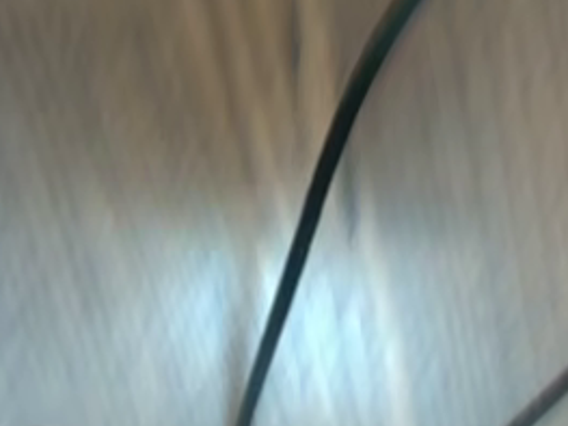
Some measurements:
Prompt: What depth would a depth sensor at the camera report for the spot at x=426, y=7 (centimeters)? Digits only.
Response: 18.6

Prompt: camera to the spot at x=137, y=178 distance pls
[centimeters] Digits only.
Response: 18.6

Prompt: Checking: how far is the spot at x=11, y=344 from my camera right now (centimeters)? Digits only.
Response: 19.0

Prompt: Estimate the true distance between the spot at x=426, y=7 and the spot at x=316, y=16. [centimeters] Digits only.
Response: 3.0

